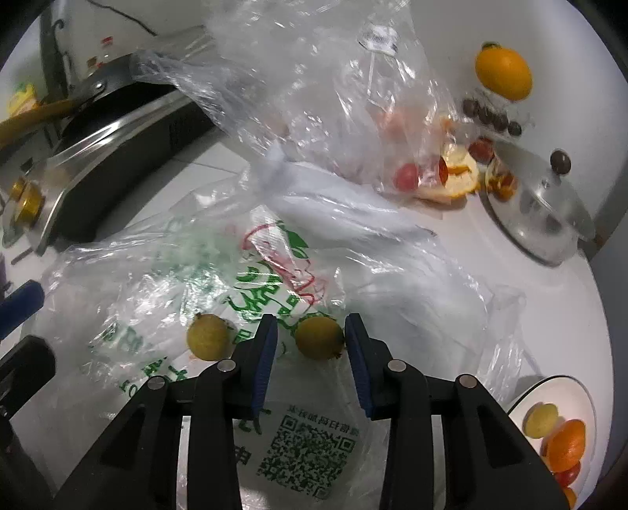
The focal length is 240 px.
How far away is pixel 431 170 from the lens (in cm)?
18.8

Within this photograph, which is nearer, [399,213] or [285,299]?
[399,213]

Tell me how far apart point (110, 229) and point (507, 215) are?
40.8 cm

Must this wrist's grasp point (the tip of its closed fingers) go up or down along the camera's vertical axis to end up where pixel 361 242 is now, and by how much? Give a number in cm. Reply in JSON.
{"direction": "up", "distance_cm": 4.4}

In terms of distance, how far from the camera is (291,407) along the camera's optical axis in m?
0.110

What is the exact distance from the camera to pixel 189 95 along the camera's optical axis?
0.672ft

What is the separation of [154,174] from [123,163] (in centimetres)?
7.3

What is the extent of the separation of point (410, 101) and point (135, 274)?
255 mm

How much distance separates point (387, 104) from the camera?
157 millimetres

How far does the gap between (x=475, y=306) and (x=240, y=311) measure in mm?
127

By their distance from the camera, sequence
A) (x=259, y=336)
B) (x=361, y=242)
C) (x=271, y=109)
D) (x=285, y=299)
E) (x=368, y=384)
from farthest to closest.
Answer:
1. (x=271, y=109)
2. (x=285, y=299)
3. (x=361, y=242)
4. (x=259, y=336)
5. (x=368, y=384)

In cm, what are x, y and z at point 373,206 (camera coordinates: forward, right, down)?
(12.4, 3.4, -2.7)

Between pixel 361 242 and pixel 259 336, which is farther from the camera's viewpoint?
pixel 361 242

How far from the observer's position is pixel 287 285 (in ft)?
0.505

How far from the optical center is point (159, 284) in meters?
0.149

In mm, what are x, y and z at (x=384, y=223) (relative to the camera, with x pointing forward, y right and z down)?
(122, 39, -17)

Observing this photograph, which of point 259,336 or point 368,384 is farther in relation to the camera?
point 259,336

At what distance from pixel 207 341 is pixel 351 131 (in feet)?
0.543

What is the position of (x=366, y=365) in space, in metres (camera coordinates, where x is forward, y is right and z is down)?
(0.080, 0.020, 0.040)

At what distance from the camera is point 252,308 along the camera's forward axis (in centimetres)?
14.5

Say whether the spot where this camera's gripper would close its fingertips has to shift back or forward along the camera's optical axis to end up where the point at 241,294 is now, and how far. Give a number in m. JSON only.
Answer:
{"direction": "forward", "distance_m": 0.020}

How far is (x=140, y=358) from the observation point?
4.61 inches

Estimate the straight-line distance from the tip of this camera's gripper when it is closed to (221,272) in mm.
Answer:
69

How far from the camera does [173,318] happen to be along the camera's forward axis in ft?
0.449

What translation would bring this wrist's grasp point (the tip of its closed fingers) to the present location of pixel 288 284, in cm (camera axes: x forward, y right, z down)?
(2.2, -1.4, -1.9)

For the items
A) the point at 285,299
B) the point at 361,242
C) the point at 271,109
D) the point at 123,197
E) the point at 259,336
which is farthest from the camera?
the point at 123,197

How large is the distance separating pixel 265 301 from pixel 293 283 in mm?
22
